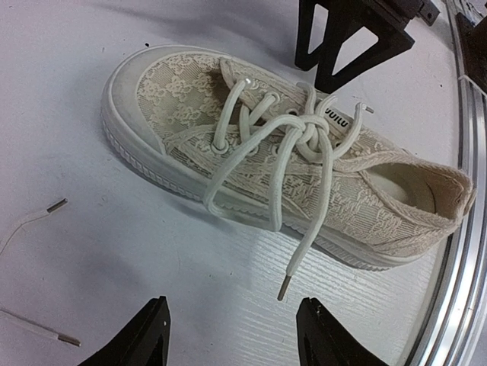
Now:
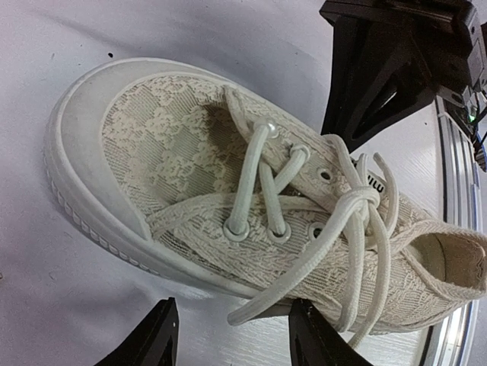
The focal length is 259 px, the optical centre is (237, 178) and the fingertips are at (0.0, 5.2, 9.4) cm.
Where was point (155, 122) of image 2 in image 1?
[172, 85]
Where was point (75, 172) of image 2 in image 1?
[120, 116]
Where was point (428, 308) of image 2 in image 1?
[390, 227]
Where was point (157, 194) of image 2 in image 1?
[172, 128]
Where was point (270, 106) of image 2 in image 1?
[255, 68]
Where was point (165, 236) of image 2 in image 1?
[174, 151]
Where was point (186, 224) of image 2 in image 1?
[186, 142]
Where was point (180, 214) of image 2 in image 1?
[183, 137]
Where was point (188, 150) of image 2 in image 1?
[196, 103]
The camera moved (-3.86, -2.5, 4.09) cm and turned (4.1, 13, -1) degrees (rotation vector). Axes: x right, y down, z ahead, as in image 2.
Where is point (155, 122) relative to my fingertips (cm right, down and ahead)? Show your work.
Match in image 1: (172, 85)
Lens distortion: small
With the camera's turn undone = (172, 85) rotated by (-4.1, -13, 1) degrees = (109, 97)
Shift in x = 109 − 155 = -46 px
Pixels from centre = 109 − 237 = -128 px
Depth = (focal length × move right − pixels from centre × move ahead) / shift = (259 × (-3.86) − (-128) × 4.09) / (-46) = (-999.74 − (-523.52)) / (-46) = -476.22 / (-46) = 10.4 cm
Right of the camera ≈ -3.4 cm
Down from the camera ≈ -2.3 cm
Offset = (right, down, depth) − fingertips = (-3.4, -2.3, 10.4) − (0.0, 5.2, 9.4) = (-3.4, -7.5, 1.0) cm
Between the fingers? no
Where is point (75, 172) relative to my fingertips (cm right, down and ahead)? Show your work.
Match in image 1: (120, 116)
Lens distortion: too large to triangulate
Depth ≈ 7.9 cm
Right of the camera ≈ -5.7 cm
Down from the camera ≈ -0.2 cm
Offset = (right, down, depth) − fingertips = (-5.7, -0.2, 7.9) − (0.0, 5.2, 9.4) = (-5.7, -5.4, -1.5) cm
Between the fingers? no
